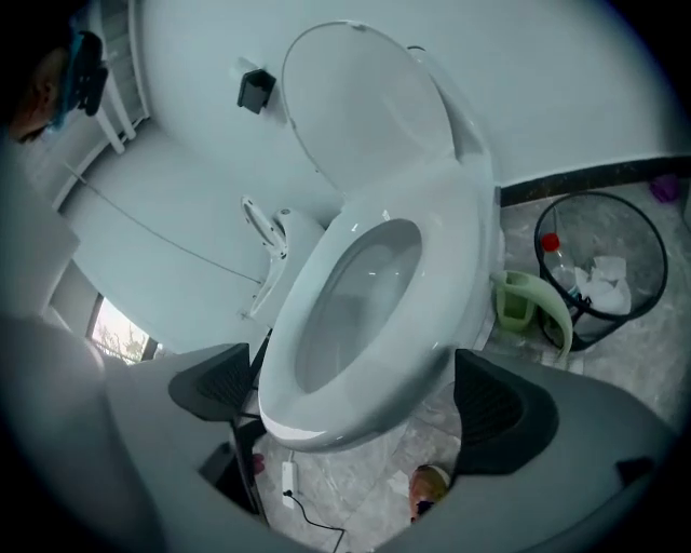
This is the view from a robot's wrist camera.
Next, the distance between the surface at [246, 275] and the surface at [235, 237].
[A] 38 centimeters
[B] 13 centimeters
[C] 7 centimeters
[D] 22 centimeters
[A] 38 centimeters

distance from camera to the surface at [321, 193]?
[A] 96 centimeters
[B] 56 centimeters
[A] 96 centimeters

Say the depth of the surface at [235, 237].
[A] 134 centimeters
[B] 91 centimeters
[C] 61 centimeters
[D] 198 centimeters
[A] 134 centimeters

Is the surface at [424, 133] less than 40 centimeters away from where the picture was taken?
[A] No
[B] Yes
[B] Yes

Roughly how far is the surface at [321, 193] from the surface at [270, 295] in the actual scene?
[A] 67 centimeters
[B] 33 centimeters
[A] 67 centimeters

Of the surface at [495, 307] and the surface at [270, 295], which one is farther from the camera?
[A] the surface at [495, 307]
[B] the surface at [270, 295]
[B] the surface at [270, 295]

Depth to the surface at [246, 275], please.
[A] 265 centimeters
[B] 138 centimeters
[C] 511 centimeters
[B] 138 centimeters

